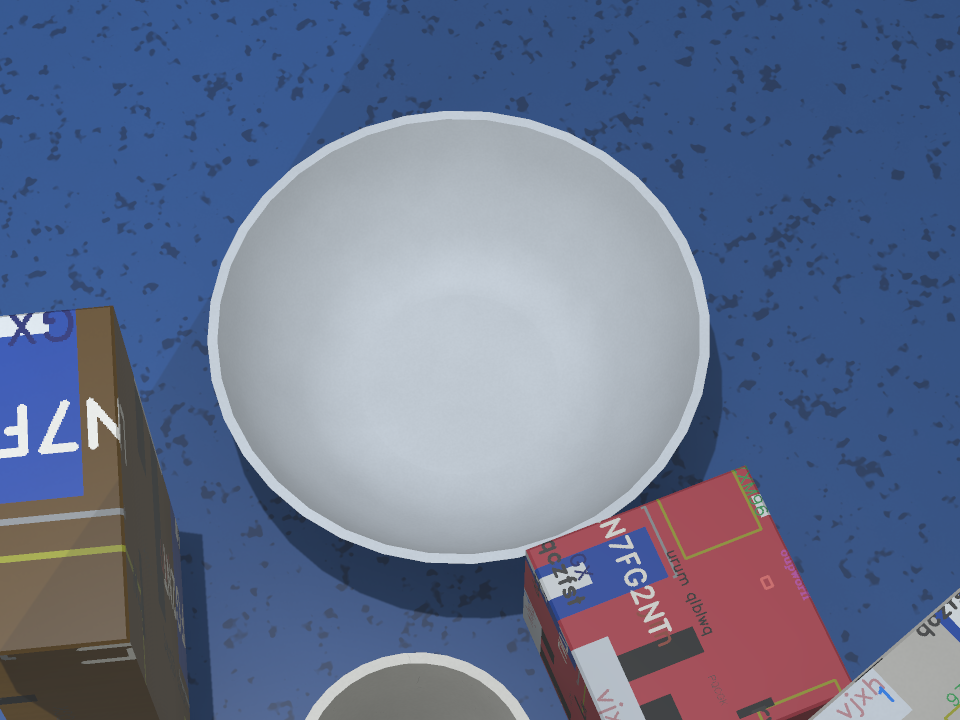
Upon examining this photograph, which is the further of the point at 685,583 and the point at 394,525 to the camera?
the point at 394,525

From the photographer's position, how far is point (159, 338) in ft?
2.712

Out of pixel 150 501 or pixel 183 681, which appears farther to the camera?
pixel 183 681

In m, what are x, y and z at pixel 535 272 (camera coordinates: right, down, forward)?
(0.018, -0.028, 0.828)

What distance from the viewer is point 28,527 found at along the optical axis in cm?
63.0

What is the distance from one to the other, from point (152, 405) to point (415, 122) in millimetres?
121

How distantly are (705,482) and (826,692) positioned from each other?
70mm

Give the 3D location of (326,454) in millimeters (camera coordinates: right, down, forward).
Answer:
(-47, 29, 798)

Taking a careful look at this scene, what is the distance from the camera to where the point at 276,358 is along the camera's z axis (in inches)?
31.65

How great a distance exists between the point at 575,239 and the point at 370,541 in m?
0.131

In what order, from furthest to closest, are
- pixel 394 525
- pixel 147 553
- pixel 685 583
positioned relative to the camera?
pixel 394 525 > pixel 685 583 > pixel 147 553

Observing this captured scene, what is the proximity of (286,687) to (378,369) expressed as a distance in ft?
0.349

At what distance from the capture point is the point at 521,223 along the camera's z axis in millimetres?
827

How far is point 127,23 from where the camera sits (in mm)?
877

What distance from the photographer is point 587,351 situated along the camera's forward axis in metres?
0.819

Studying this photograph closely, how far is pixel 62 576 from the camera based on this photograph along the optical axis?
625 millimetres

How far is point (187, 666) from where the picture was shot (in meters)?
0.781

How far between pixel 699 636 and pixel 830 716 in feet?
0.500

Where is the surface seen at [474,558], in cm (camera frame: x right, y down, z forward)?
(-0.2, 5.7, 74.8)

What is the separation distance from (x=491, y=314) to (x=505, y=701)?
0.584ft

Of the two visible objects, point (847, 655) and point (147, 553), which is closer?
point (147, 553)

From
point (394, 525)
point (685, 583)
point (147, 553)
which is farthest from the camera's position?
point (394, 525)

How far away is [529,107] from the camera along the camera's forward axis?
86.3 cm
